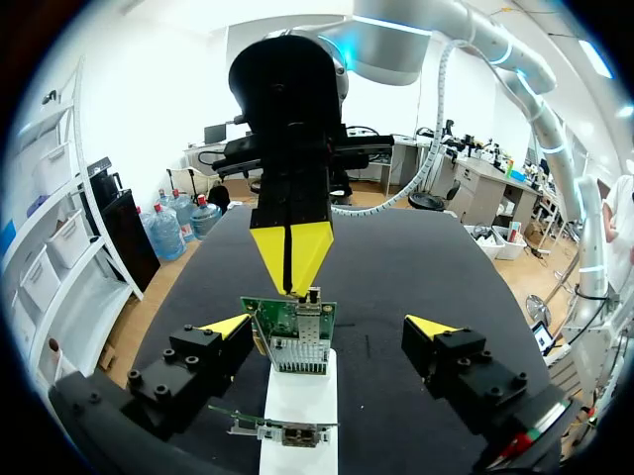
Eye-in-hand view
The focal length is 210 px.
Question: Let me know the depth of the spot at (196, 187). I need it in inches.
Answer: Roughly 63.9 inches.

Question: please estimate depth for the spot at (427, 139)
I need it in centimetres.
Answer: Roughly 209.4 centimetres.

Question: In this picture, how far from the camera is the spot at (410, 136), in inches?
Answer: Roughly 93.4 inches.

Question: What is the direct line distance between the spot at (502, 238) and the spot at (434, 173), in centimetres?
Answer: Roughly 105.8 centimetres.

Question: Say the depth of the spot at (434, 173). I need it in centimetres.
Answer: Roughly 205.6 centimetres.

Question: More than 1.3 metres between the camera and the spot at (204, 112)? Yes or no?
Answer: Yes.

